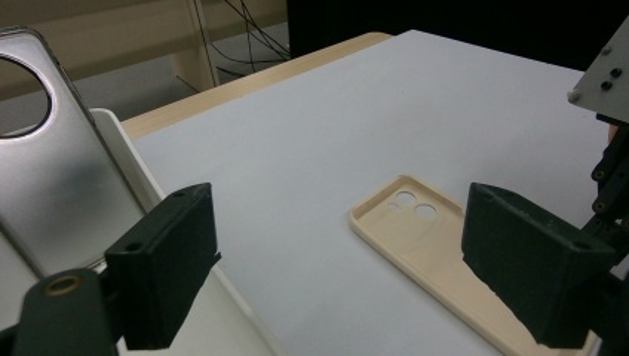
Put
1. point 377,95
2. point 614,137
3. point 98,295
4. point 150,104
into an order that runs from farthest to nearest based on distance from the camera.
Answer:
point 150,104 > point 377,95 > point 614,137 > point 98,295

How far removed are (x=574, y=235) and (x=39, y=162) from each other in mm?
277

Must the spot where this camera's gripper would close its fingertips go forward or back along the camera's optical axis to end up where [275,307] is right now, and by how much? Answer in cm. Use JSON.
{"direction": "forward", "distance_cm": 10.5}

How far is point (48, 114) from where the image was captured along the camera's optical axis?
21.4 centimetres

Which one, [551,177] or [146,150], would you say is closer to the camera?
[551,177]

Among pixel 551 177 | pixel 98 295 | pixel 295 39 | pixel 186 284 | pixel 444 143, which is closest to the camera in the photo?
pixel 98 295

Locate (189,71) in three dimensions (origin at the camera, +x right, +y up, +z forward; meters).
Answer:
(-0.741, 0.631, 1.903)

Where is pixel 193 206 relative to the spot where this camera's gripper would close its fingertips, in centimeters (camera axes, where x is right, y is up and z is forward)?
(-4.1, 0.0, -2.9)

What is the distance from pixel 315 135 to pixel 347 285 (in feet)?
0.631

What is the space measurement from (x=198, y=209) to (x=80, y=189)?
0.638 feet

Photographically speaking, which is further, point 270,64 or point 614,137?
point 270,64

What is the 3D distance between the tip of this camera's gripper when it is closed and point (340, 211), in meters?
0.171

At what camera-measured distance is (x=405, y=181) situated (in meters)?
0.307

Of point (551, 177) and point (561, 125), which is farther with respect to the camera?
point (561, 125)

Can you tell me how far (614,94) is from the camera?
0.560 ft

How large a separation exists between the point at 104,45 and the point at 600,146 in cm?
166.3

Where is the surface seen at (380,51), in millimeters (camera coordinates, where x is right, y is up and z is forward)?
(115, 221, 559)

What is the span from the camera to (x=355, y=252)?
25.0 cm

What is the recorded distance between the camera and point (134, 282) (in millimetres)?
64

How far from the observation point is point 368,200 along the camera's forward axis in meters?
0.285

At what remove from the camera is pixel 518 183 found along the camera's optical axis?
30.2cm

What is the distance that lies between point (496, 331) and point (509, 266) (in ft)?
0.515

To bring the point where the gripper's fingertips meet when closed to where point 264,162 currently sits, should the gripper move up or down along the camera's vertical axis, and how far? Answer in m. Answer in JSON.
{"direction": "up", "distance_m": 0.024}

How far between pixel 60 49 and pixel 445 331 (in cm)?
165.5

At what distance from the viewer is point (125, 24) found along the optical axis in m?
1.370

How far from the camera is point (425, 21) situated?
3.741ft

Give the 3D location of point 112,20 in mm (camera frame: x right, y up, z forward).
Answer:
(-844, 661, 1332)
